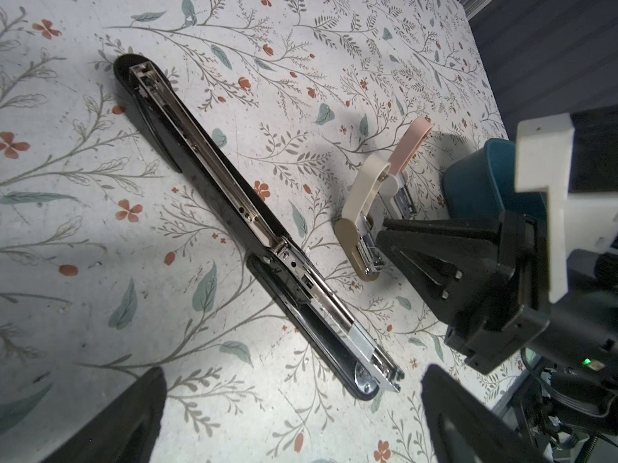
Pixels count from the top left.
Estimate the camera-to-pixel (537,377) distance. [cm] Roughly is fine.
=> 38
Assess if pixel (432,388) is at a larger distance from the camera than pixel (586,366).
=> No
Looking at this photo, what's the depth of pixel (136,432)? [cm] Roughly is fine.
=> 8
